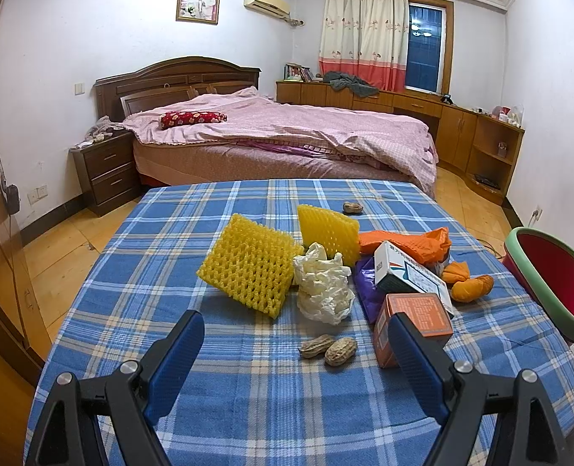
[request] Checking: how far is the plaid tabletop located at (x=225, y=407) from my camera right now?
(1) 0.09 metres
(2) 0.06 metres
(3) 0.23 metres
(4) 0.15 metres
[reply] 4
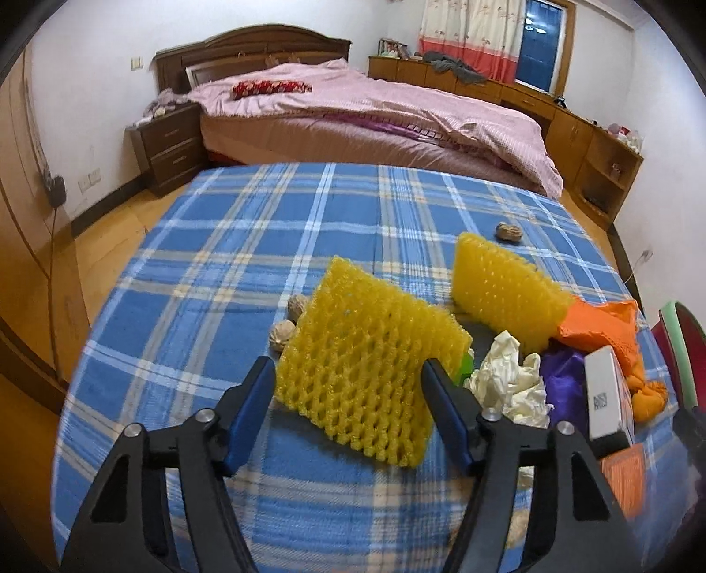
[request] Checking: how far is the blue plaid tablecloth located at (x=265, y=229) from my camera right now?
(1) 0.51 metres
(2) 0.23 metres
(3) 0.34 metres
[reply] 2
